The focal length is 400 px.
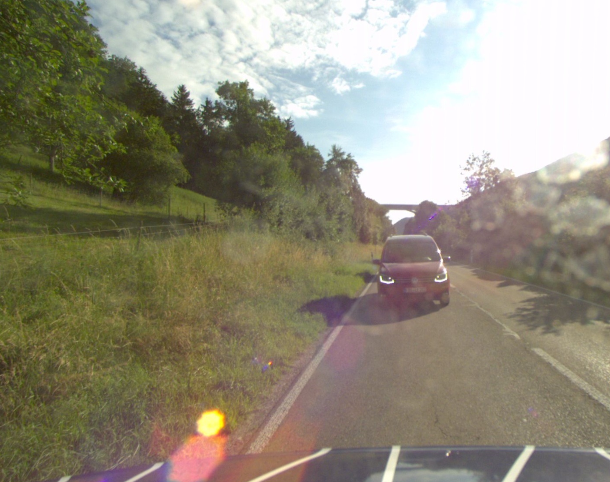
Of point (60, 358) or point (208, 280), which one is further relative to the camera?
point (208, 280)

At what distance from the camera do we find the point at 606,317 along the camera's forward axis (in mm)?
7184

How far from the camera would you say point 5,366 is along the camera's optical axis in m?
4.47

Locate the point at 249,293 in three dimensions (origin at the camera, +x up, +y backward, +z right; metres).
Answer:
(-1.19, -9.41, -1.13)

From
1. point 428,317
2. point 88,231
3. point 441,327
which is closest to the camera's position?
point 441,327

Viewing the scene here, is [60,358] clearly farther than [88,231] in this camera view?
No

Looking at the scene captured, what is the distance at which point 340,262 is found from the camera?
21.8 meters

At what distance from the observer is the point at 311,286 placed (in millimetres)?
13584

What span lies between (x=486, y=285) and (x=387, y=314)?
22.0 feet

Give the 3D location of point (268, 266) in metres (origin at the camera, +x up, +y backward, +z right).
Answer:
(-0.83, -13.09, -0.99)

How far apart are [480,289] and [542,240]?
38.8 ft

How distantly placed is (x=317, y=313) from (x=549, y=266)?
16894 mm

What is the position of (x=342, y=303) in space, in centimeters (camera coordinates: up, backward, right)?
(-170, -1079, 109)

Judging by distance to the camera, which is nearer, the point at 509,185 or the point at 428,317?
the point at 428,317

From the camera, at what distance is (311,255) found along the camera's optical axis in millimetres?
18076

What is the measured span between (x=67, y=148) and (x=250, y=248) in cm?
1179

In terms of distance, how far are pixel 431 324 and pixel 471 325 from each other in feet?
2.63

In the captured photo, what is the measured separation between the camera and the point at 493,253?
34.3 meters

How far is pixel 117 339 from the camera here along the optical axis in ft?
19.1

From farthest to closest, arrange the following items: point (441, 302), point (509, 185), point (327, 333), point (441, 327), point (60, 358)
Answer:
point (509, 185) → point (441, 302) → point (327, 333) → point (441, 327) → point (60, 358)

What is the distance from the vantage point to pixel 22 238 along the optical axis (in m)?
13.8

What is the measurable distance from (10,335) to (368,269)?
1781cm

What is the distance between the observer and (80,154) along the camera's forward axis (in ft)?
16.0
